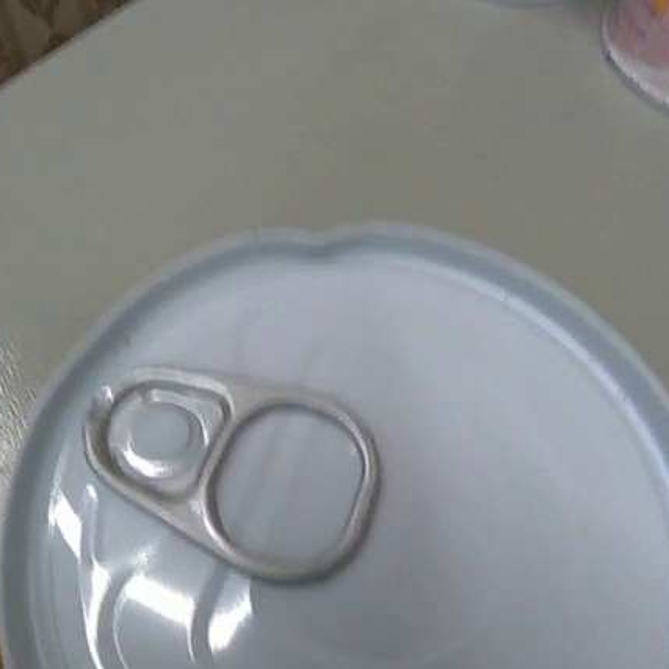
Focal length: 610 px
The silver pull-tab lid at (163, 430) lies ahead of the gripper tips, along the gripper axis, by 0.8 inches.
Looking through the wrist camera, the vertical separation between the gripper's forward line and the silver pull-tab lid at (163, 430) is 0.7 inches up.
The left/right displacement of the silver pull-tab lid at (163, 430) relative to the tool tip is 0.9 inches to the left.
